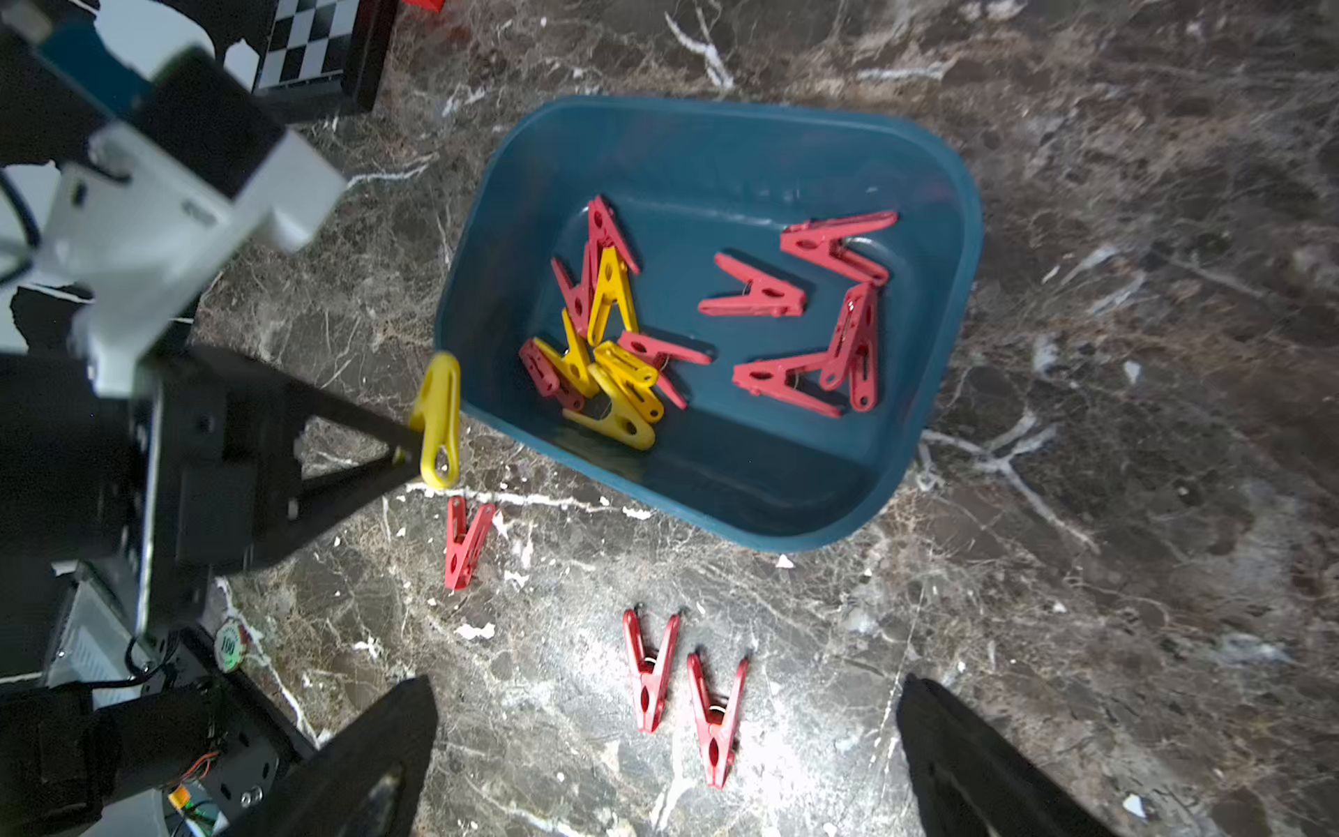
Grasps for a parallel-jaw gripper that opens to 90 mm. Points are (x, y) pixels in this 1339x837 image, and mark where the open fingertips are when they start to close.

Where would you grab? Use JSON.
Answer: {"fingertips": [[746, 339], [766, 253]]}

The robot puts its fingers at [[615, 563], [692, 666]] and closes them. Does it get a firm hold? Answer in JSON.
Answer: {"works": false, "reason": "slips"}

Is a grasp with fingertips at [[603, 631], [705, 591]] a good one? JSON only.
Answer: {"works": true}

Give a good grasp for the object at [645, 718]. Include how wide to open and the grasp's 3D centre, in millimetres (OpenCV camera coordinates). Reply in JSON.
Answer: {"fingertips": [[636, 585], [672, 744]], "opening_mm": 77, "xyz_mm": [-5, 117, 254]}

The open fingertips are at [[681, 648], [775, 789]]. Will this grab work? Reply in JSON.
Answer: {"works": false, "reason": "slips"}

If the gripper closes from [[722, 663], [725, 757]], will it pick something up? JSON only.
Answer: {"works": false, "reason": "finger_hits_object"}

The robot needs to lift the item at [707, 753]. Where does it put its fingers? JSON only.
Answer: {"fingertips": [[679, 705], [764, 726]]}

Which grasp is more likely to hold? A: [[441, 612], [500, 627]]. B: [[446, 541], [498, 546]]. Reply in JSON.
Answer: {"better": "B", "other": "misses"}

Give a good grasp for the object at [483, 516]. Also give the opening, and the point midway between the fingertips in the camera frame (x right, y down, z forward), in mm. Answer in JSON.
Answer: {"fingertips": [[435, 539], [511, 545]], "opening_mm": 66, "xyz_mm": [-126, 69, 312]}

